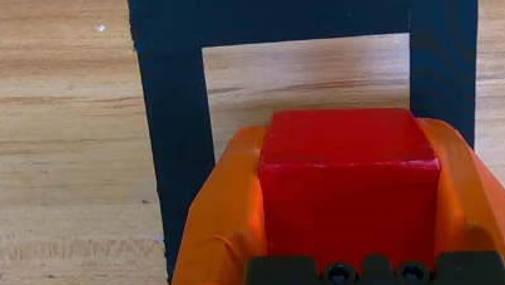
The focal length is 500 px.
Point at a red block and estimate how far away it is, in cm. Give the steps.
Location: (347, 177)
Edge pixels: (262, 189), (435, 189)
Size in the image = 435 - 262 = 173 px
True size ~ 3.9 cm
Distance from the camera = focal length * true size / size in the image = 500 * 3.9 / 173 = 11.3 cm
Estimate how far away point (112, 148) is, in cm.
15.7
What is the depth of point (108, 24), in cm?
14.8
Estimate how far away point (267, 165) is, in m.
0.111
